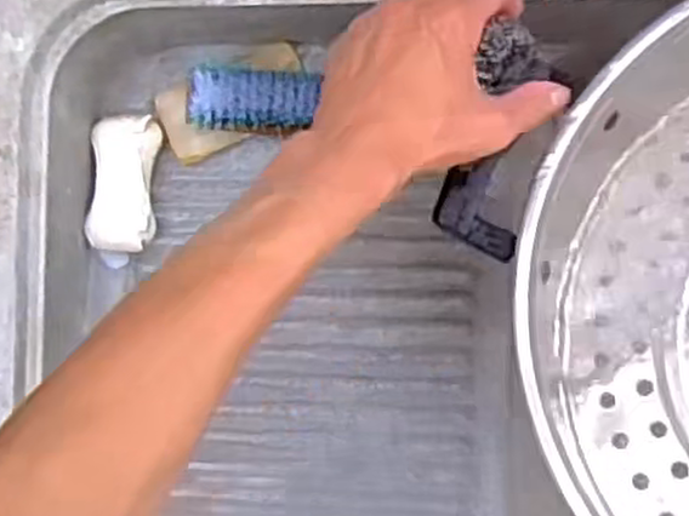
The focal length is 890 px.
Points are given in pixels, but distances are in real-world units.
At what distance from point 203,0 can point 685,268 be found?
314 millimetres

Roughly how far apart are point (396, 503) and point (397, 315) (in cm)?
11.7

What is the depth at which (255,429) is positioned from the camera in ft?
1.882

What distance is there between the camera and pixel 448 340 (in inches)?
22.46

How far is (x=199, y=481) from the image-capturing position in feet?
1.851

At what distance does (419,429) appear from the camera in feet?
1.854

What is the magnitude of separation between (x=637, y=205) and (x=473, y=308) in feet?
0.402

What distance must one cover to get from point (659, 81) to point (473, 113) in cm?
21.5

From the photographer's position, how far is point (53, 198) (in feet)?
1.779

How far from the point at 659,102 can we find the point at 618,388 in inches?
7.12

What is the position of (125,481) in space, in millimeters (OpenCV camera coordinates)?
(-73, 74, 294)

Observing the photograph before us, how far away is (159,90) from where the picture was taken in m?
0.609

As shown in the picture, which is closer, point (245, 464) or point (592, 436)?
point (592, 436)

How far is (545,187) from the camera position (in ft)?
1.428

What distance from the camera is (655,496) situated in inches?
18.42

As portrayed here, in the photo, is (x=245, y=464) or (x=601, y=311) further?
(x=245, y=464)

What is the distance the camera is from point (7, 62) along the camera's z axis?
20.38 inches

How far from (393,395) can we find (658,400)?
0.529 ft

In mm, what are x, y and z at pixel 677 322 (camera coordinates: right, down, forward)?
(178, 34, 490)

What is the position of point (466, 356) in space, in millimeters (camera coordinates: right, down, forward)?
(76, 62, 570)
